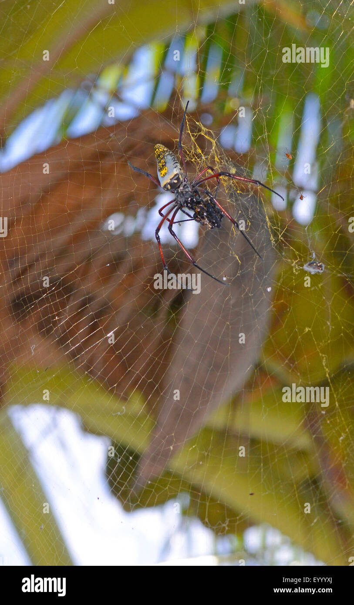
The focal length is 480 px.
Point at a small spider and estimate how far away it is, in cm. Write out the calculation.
Location: (189, 197)
Edges: (160, 144), (227, 284)
Apparent size = √((227 - 160)² + (284 - 144)²) = 155 px
True size ≈ 6.5 cm
Distance = focal length × true size / apparent size = 480 × 6.5 / 155 = 20.1 cm
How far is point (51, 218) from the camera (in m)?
0.217
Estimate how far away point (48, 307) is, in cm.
22.0
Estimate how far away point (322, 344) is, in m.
0.234
